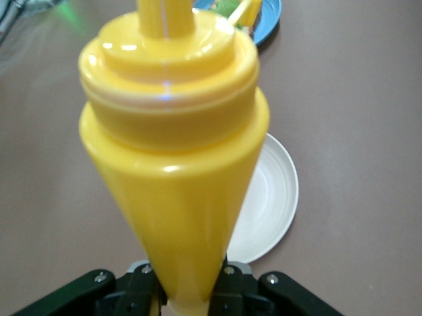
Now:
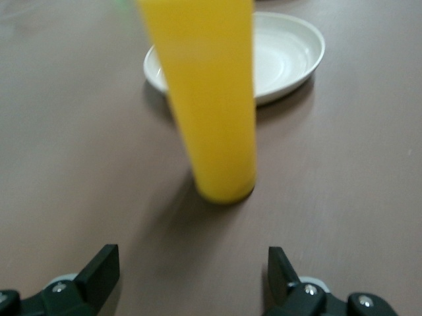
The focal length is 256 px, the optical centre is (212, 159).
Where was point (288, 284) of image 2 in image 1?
on the gripper
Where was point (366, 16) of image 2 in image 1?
[332, 89]
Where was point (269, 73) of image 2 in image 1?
[257, 201]
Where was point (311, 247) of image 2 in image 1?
out of view
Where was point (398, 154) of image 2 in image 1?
[361, 287]
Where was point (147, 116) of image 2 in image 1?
hidden
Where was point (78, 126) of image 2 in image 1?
hidden
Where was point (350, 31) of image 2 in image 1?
[319, 118]
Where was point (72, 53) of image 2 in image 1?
[85, 177]
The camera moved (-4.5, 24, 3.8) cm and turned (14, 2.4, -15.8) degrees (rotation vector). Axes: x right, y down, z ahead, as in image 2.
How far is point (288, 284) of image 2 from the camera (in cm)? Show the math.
Same point in image 1: it moves with the camera, so can't triangulate
Depth: about 11.3 cm
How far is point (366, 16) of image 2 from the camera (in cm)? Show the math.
Same point in image 1: (332, 89)
Lens distortion: small
With the camera's turn undone = (332, 89) rotated by (-14, -2.4, 15.8) degrees = (322, 185)
Disparity in y = 185 - 16 = 169 px
Pixels from centre = 185 - 159 = 26 px
Depth = (focal length * move down - pixels from centre * move ahead) / disparity = (256 * 24 - 26 * 3.8) / 169 = (6144 - 98.8) / 169 = 6045.2 / 169 = 35.8 cm
